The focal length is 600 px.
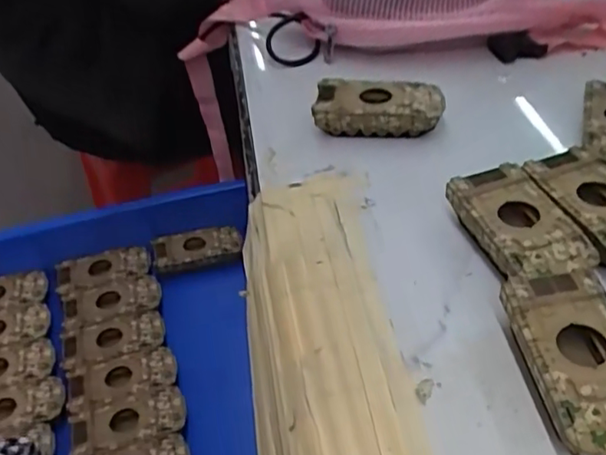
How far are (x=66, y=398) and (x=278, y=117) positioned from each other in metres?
0.332

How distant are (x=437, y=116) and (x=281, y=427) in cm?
26.1

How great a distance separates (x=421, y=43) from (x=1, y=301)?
1.652 ft

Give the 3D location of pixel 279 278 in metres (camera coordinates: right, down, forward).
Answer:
(-0.013, 0.030, 0.355)

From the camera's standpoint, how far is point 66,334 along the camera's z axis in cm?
63.2

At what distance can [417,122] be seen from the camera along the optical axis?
0.435m

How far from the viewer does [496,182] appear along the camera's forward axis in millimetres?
366

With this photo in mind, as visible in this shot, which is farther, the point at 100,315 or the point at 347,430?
the point at 100,315

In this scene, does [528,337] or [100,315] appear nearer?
[528,337]

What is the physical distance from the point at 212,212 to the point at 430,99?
33.5cm

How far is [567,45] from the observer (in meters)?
0.534

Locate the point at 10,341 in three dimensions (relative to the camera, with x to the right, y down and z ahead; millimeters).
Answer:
(-290, 115, 628)

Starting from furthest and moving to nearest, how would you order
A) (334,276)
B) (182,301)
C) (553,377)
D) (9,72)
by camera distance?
(9,72) → (182,301) → (334,276) → (553,377)

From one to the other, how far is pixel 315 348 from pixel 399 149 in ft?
0.638

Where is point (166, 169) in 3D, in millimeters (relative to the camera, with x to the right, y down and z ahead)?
(-213, -89, 988)

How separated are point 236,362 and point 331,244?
0.270 meters

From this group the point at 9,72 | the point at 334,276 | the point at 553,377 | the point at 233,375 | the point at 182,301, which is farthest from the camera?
the point at 9,72

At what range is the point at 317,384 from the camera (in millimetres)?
291

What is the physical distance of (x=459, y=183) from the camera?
36.9 centimetres

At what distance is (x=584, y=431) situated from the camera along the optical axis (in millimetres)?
242

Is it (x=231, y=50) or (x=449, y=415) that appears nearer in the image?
(x=449, y=415)

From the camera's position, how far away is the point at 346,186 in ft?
1.374

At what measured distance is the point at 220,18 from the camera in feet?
2.101
